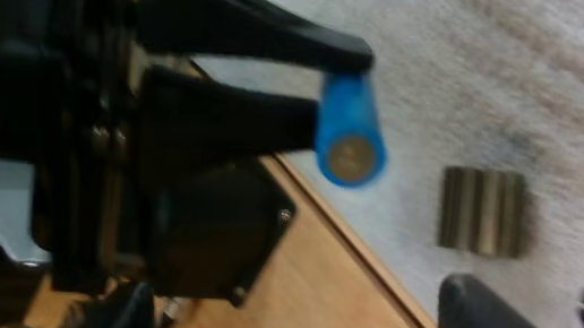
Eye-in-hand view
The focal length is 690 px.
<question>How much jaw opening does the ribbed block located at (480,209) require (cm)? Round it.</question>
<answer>4 centimetres wide.</answer>
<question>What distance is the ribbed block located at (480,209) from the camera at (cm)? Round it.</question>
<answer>Looks like 33 centimetres.</answer>
